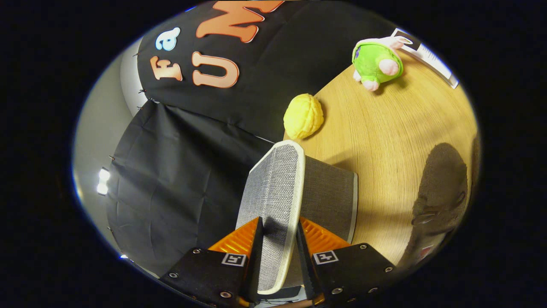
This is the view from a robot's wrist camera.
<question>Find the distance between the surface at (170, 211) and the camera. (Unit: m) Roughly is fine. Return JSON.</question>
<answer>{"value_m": 0.69}</answer>
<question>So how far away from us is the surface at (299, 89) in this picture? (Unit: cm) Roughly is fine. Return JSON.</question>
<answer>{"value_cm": 59}</answer>
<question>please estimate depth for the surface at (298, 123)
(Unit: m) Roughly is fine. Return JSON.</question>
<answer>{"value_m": 0.42}</answer>
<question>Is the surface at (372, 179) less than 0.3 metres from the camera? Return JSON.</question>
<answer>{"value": true}</answer>
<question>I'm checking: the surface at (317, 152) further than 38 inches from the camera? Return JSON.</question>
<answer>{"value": false}</answer>
